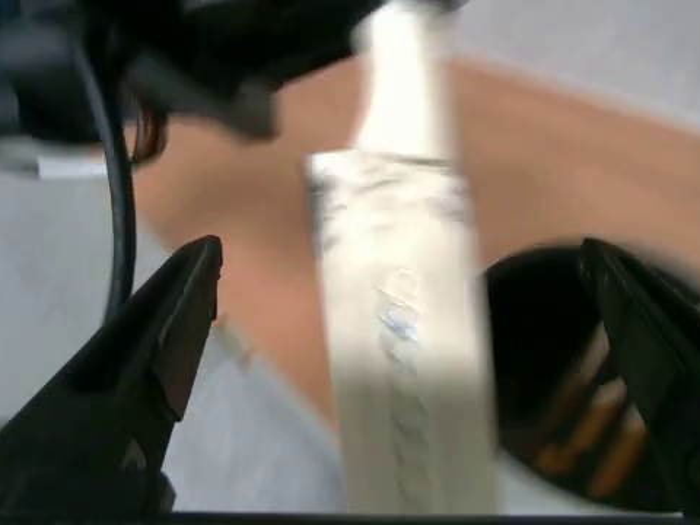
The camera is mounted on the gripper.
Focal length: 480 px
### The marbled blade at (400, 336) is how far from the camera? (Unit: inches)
4.7 inches.

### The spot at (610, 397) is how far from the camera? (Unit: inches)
8.3 inches.

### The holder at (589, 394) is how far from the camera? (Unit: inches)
8.4 inches.

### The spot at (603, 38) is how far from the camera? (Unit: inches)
25.1 inches.

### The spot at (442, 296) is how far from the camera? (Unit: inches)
4.7 inches.

